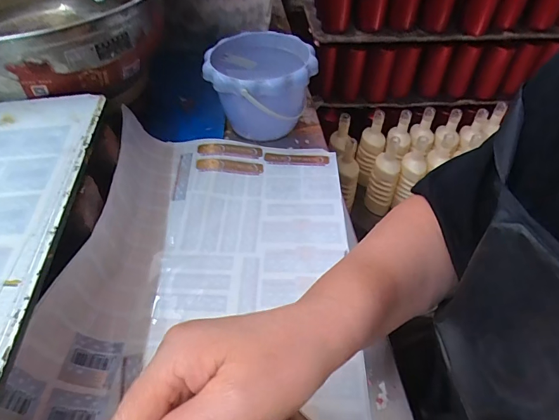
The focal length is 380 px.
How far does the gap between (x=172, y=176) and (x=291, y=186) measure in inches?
6.36

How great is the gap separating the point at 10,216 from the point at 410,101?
130.3 centimetres

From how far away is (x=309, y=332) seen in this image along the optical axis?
193 millimetres

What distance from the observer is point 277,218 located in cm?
47.4

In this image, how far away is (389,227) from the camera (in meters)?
0.310

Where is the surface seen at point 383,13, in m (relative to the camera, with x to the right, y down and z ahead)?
(0.337, -0.639, 1.234)

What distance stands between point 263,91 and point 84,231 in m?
0.269

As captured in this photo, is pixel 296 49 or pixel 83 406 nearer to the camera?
pixel 83 406

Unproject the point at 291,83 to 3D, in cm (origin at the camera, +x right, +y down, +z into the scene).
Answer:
(1.5, -16.3, 48.9)

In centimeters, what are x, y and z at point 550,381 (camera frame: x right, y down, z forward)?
(13.7, 8.6, 19.1)

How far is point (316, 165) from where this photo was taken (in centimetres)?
53.7

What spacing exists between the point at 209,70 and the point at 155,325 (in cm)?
32.2

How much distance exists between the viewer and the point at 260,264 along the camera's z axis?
16.82 inches

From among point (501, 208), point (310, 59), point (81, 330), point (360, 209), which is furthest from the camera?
point (360, 209)

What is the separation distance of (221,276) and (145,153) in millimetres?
211

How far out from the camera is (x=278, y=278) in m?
0.413

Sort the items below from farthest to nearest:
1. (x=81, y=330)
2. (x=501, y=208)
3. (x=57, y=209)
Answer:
(x=81, y=330), (x=57, y=209), (x=501, y=208)

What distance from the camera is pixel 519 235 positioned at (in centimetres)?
21.0

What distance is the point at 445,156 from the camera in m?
1.148

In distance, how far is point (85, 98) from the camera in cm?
41.9

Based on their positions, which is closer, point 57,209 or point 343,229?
point 57,209

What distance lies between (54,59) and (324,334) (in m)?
0.400

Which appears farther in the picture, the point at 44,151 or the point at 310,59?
the point at 310,59
